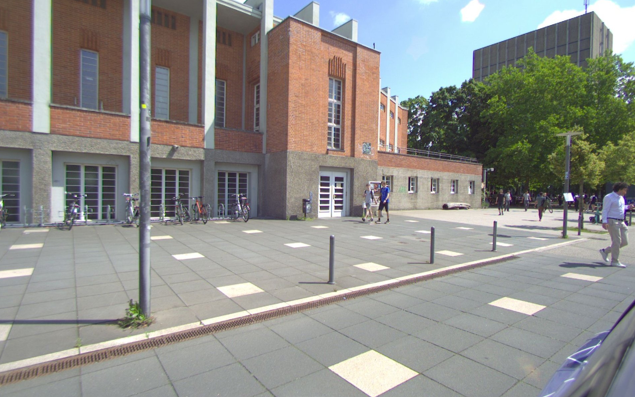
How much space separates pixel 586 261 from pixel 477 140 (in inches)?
1652

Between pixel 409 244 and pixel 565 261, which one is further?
pixel 409 244

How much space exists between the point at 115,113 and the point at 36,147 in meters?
4.09

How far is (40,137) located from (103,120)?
2.02 m

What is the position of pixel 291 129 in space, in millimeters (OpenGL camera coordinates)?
(-1189, 3063, -15205)

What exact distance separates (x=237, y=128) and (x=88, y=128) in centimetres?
754

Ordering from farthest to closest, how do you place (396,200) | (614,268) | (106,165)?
(396,200) > (106,165) > (614,268)

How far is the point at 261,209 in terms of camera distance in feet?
54.8

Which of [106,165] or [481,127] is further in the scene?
[481,127]

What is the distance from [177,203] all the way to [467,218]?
584 inches

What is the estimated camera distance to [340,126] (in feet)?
57.3

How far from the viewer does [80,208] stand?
12.8m

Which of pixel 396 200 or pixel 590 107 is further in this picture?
pixel 590 107

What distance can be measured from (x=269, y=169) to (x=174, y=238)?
7653 millimetres

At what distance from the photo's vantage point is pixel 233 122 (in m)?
18.3

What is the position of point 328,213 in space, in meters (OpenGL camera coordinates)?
(0.56, -0.74, -17.09)

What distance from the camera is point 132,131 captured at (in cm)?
1305

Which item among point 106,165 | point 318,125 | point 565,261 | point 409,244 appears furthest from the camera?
point 318,125

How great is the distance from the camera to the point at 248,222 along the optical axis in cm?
1382

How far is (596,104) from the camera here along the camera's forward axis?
40466mm

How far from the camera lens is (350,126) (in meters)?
17.6

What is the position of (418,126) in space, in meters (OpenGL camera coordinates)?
(14.12, 9.68, -46.19)

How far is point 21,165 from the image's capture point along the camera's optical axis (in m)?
11.4
